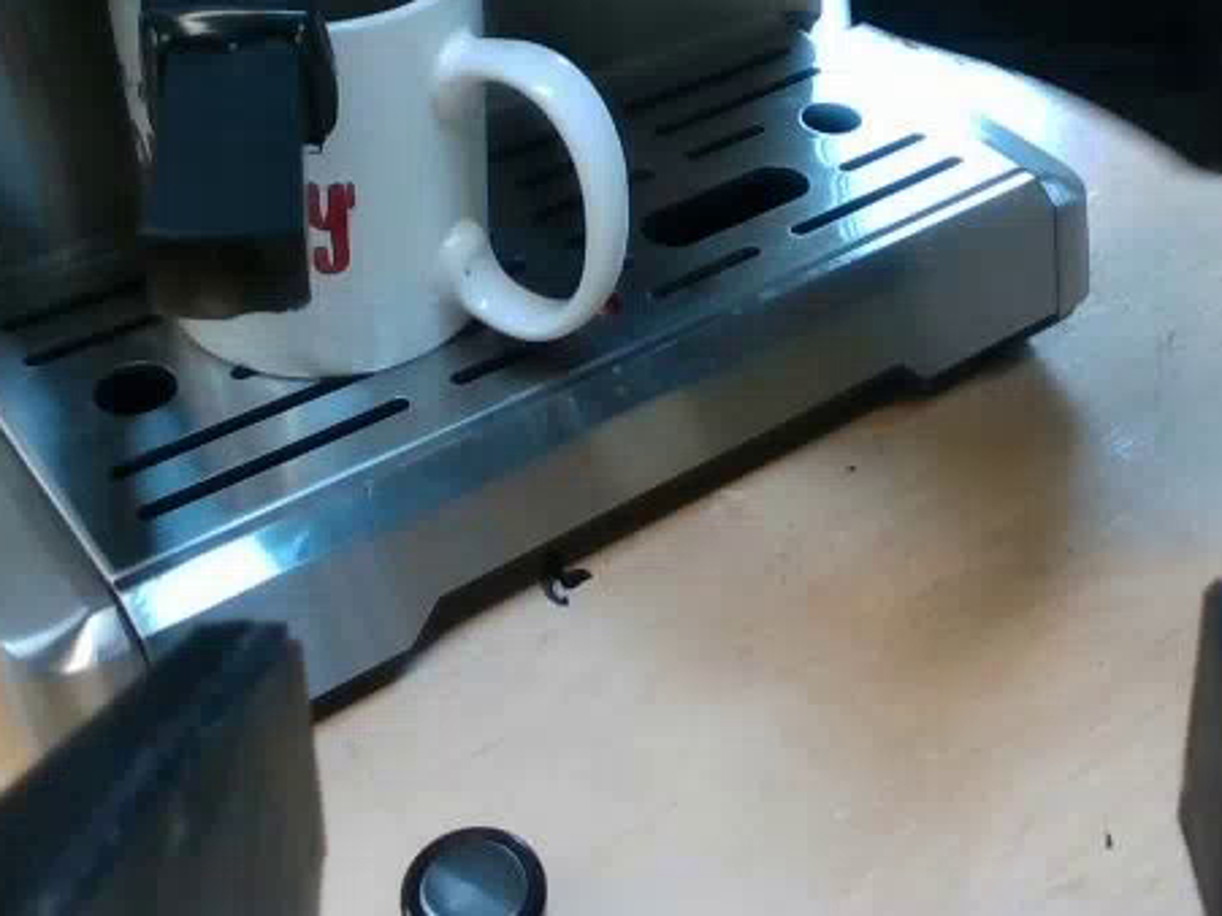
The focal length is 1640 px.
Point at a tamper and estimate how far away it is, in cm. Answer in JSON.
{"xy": [475, 890], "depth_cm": 27.7}
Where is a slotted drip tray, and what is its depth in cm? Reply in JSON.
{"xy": [898, 220], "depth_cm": 45.6}
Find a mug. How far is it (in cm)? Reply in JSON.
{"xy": [367, 180], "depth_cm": 35.8}
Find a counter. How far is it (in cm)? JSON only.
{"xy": [976, 556], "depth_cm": 43.8}
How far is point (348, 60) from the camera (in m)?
0.338
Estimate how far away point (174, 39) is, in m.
0.238
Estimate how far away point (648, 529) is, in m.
0.437
